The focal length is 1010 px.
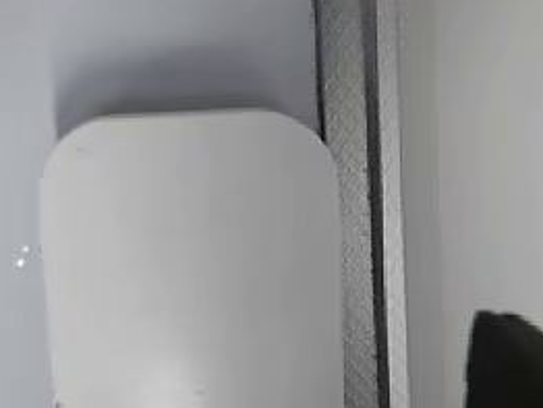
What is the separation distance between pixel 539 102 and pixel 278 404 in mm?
88

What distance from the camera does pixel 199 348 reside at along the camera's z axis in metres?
0.219

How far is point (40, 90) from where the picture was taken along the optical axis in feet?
0.703

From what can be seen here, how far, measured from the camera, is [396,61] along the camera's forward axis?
22.4 cm

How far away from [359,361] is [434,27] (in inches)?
3.10

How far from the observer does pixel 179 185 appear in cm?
21.1

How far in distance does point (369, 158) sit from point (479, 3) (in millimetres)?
41

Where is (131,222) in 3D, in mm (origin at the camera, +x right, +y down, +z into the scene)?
(-29, 4, 211)

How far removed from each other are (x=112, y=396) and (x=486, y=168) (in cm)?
9.7

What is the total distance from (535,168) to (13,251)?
0.119 m

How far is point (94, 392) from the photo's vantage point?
0.717 ft

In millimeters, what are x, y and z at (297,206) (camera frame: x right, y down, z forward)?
(5, 0, 215)

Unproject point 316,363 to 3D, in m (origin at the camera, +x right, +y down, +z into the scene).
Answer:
(0.009, 0.035, 0.223)

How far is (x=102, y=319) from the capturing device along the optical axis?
21.5 cm

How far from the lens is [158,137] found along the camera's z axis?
208mm

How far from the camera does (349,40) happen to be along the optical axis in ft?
0.721

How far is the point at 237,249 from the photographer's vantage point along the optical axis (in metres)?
0.216

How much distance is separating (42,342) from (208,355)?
4.0cm
